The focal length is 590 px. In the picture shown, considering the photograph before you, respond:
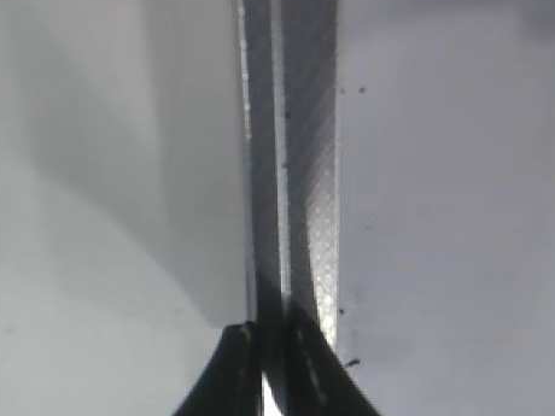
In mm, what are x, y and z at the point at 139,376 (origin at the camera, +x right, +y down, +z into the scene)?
(-34, 41, 143)

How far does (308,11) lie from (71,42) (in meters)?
0.04

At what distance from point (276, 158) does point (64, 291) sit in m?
0.06

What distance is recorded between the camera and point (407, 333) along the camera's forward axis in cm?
14.2

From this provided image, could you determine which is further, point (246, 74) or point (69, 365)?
point (69, 365)

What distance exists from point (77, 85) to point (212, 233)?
0.04 metres

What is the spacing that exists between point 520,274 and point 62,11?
0.11m

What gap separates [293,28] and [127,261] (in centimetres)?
6.1

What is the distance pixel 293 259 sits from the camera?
0.415 ft

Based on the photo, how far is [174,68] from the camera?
0.370 feet

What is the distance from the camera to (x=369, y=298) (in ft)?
0.45

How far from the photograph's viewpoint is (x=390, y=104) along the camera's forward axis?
0.388 ft

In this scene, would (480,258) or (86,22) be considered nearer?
(86,22)

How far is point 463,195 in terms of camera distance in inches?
5.09

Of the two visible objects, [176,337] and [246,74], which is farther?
[176,337]

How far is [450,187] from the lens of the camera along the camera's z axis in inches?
5.04

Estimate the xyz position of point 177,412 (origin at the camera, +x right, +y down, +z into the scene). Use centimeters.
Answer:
(-1.4, 2.9, 8.3)

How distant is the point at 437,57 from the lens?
11.6 cm

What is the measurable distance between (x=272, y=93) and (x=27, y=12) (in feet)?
0.15

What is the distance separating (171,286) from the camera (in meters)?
0.13

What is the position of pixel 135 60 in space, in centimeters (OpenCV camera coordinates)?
(-2.7, -2.8, 11.3)
